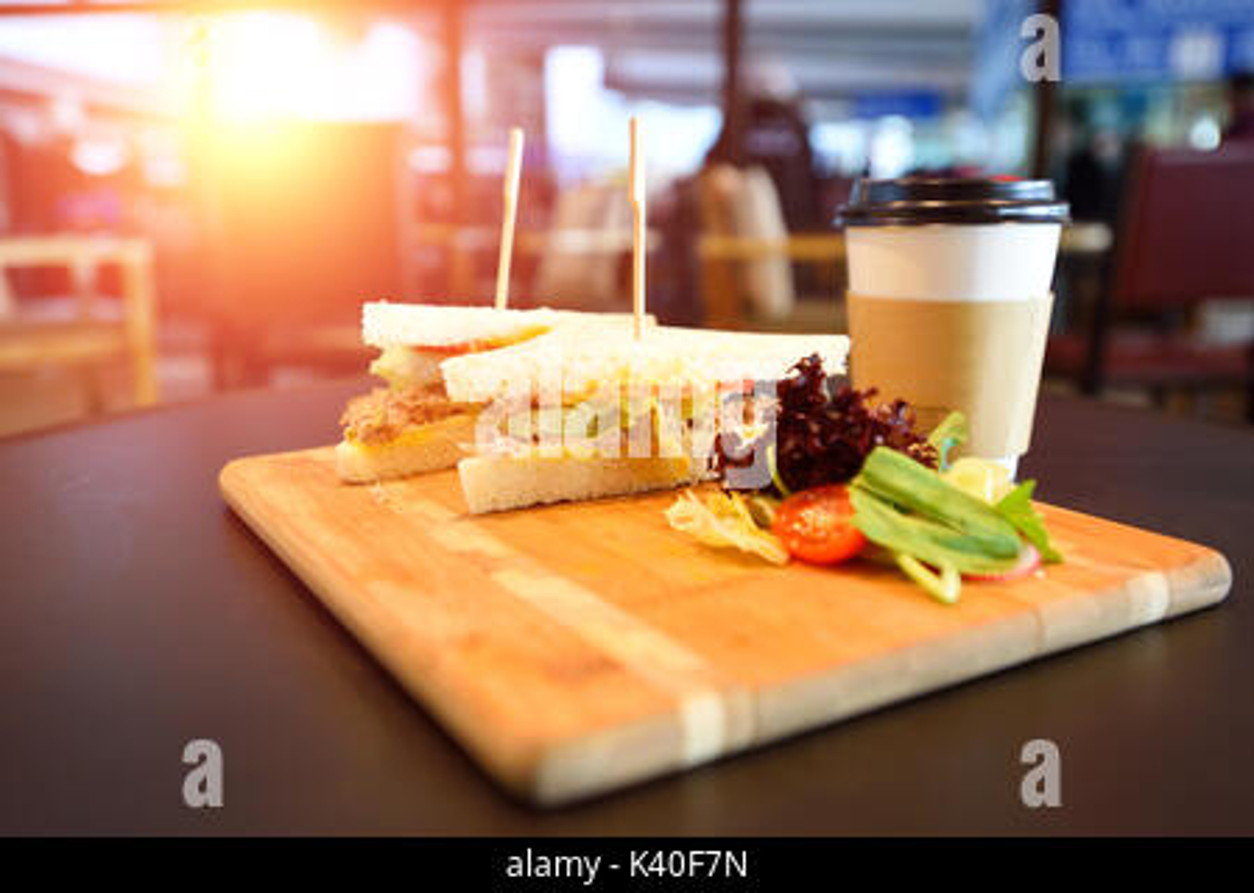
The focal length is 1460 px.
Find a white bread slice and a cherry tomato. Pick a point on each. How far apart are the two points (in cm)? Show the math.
White bread slice: at (635, 361), depth ~ 55.6 cm
Cherry tomato: at (819, 526), depth ~ 45.9 cm
Gap in the image plane ~ 8.1 cm
Depth gap = 55.6 - 45.9 = 9.7 cm
Total distance = sqrt(gap in the image plane**2 + depth gap**2) = sqrt(8.1**2 + 9.7**2) = 12.6 cm
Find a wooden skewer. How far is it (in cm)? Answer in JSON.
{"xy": [638, 227], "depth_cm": 53.4}
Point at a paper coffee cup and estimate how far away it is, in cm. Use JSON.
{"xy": [953, 299], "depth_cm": 55.1}
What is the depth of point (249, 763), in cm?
36.7
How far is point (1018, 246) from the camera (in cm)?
54.1
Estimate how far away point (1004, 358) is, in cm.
55.6
